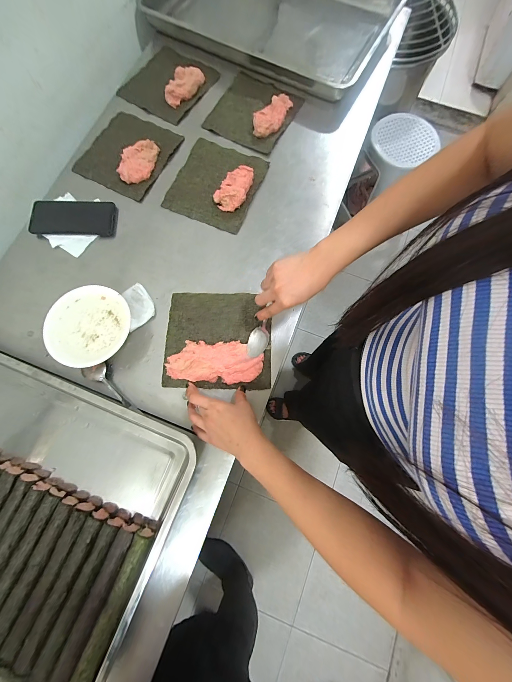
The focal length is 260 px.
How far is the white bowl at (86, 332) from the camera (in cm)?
46.4
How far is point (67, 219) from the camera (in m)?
0.533
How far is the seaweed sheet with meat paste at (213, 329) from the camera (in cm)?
47.4
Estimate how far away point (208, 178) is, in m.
0.540
